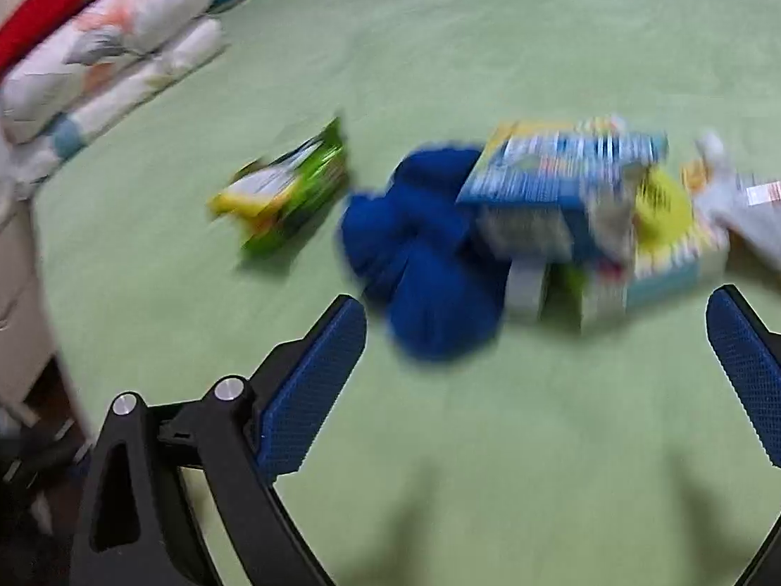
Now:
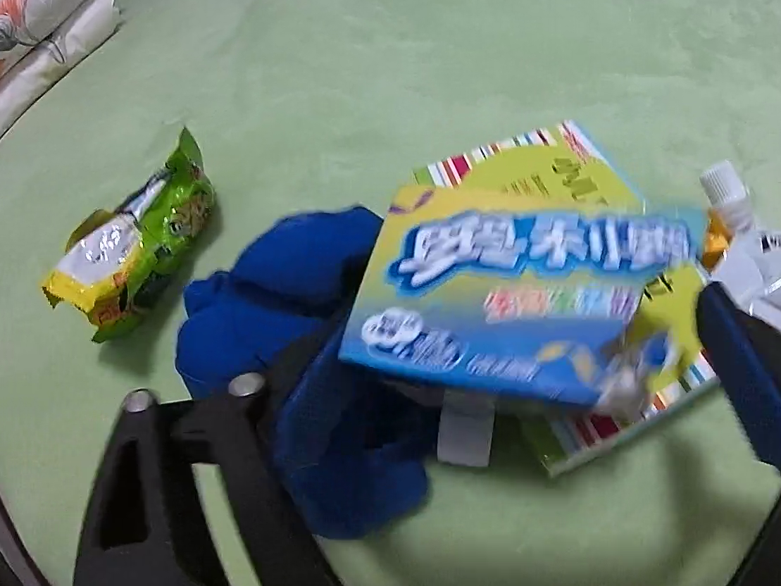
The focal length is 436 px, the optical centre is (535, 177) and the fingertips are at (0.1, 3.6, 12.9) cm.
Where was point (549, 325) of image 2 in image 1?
[575, 177]
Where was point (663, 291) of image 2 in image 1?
[662, 207]
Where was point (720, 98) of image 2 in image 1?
[739, 108]
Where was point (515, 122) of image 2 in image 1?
[576, 118]
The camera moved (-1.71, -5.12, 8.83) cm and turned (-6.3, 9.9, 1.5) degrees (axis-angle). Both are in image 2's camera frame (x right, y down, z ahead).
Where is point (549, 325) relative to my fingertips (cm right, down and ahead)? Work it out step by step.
In image 1: (575, 177)
Lens distortion: small
Without the rotation = (575, 177) rotated by (6.3, -9.9, -1.5) degrees = (499, 129)
Shift in y = 129 - 325 = -196 px
Pixels from centre = 129 - 177 = -48 px
Depth = (focal length × move down - pixels from centre × move ahead) / shift = (436 × (-5.12) - (-48) × 8.83) / (-196) = (-2232.32 - (-423.84)) / (-196) = -1808.48 / (-196) = 9.2 cm
Right of the camera ≈ 0.3 cm
Down from the camera ≈ 3.3 cm
From the fingertips = (right, down, depth) - fingertips = (0.3, 3.3, 9.2) - (0.1, 3.6, 12.9) = (0.2, -0.3, -3.7) cm
Would closing now pinch that exact spot? maybe
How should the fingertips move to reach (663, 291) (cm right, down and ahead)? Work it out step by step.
In image 1: (662, 207)
Lens distortion: small
Without the rotation = (662, 207) rotated by (6.3, -9.9, -1.5) degrees = (583, 156)
Shift in y = 156 - 291 = -135 px
Pixels from centre = 156 - 177 = -21 px
Depth = (focal length × move down - pixels from centre × move ahead) / shift = (436 × (-5.12) - (-21) × 8.83) / (-135) = (-2232.32 - (-185.43)) / (-135) = -2046.89 / (-135) = 15.2 cm
Right of the camera ≈ 4.7 cm
Down from the camera ≈ 4.2 cm
From the fingertips = (right, down, depth) - fingertips = (4.7, 4.2, 15.2) - (0.1, 3.6, 12.9) = (4.6, 0.6, 2.3) cm
Would closing now pinch that exact spot? no
